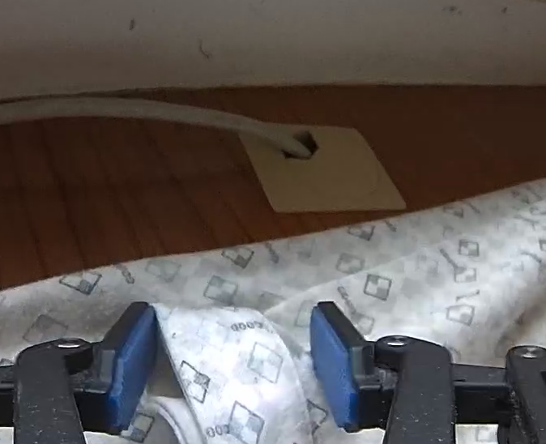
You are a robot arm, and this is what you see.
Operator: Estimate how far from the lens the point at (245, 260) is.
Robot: 19.9 centimetres
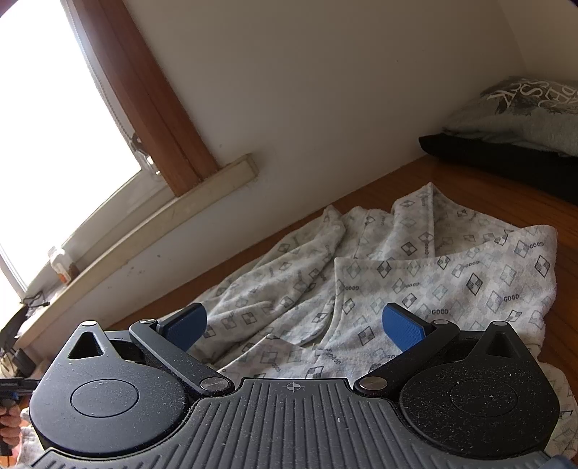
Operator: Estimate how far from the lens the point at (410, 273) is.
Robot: 16.7 centimetres
